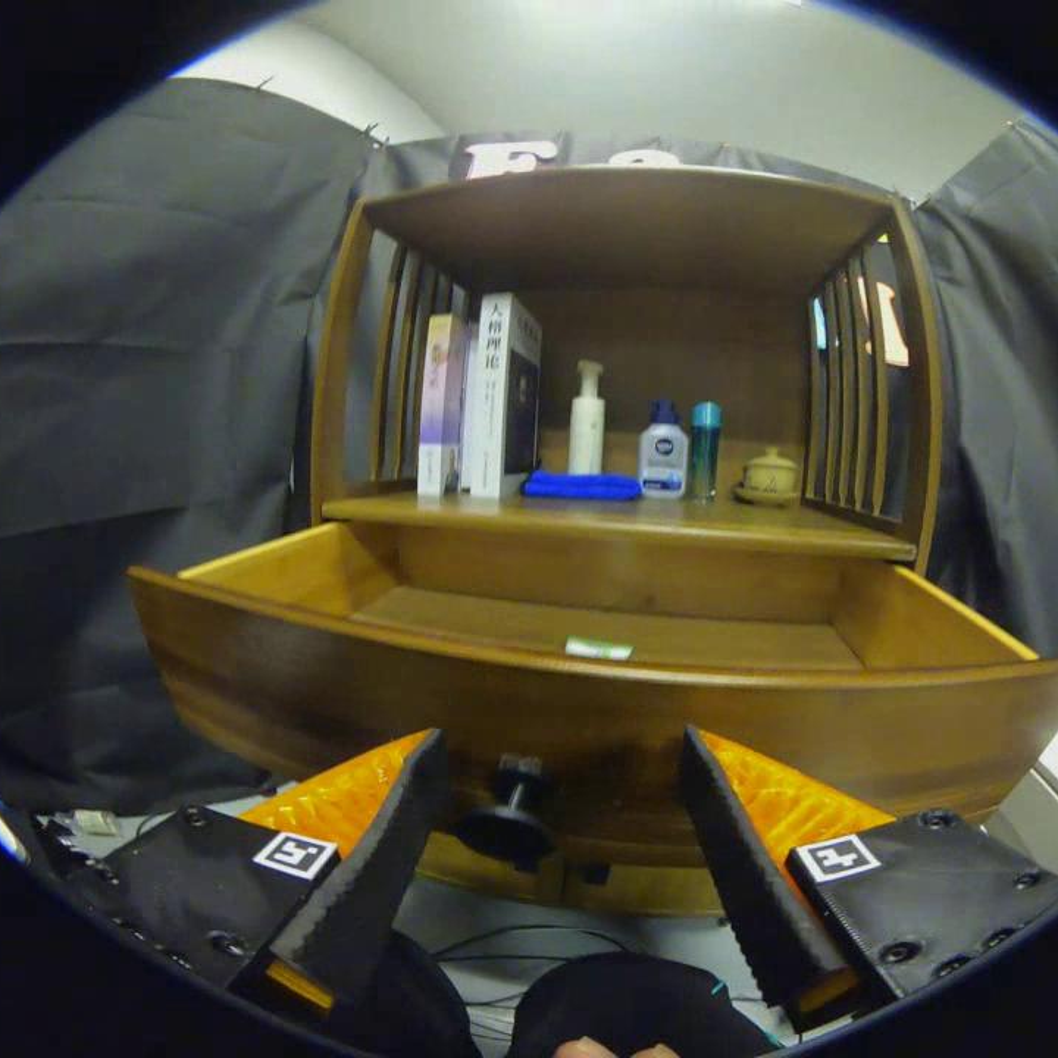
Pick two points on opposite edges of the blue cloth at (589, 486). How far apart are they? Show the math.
Actual span ≈ 13.2 cm
Edge pixels: (523, 484), (642, 488)
Span in the image = √((642 − 523)² + (488 − 484)²) = 119 px
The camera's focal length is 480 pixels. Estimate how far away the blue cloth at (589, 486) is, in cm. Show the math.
Depth = focal length × actual span ÷ span in the image = 480 × 13.2 ÷ 119 = 53.2 cm
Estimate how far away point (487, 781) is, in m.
0.159
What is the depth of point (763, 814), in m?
0.089
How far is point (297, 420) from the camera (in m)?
0.843
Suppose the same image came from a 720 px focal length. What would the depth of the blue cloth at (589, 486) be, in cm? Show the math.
Depth = focal length × actual span ÷ span in the image = 720 × 13.2 ÷ 119 = 79.9 cm
